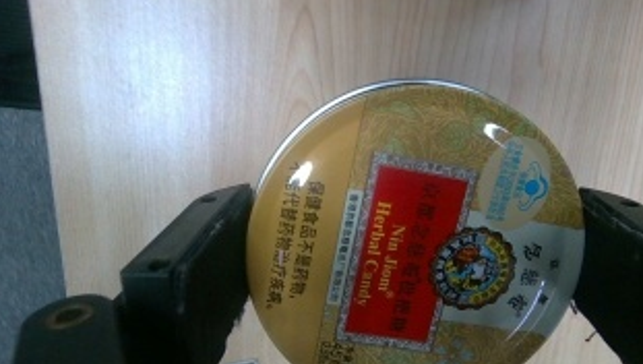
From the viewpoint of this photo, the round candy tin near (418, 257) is 83 mm away.
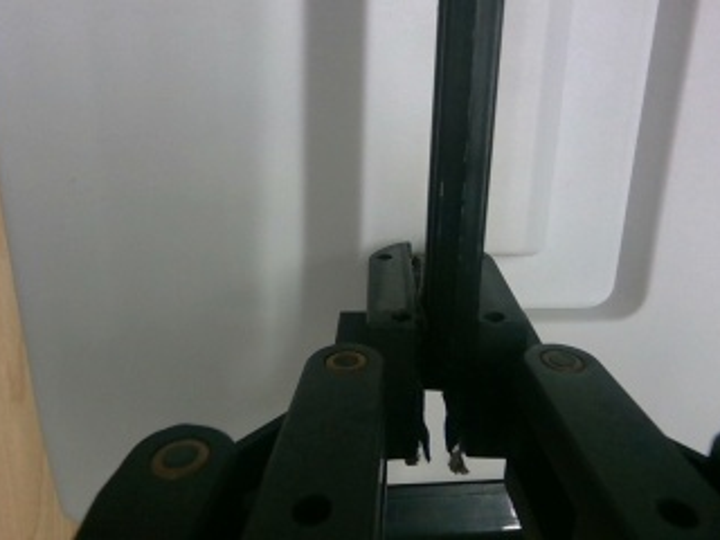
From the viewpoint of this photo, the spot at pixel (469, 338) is 82 mm away.
